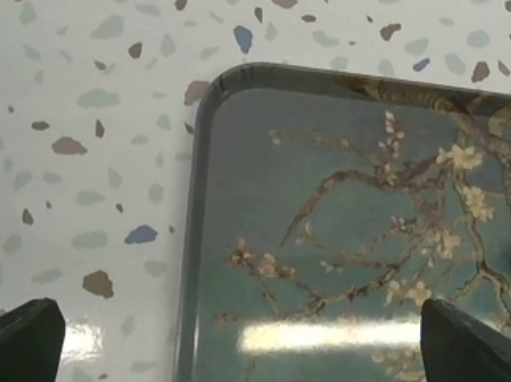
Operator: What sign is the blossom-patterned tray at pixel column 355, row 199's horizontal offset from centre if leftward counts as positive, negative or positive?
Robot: Negative
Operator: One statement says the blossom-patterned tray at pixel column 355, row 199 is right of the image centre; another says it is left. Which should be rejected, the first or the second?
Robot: The second
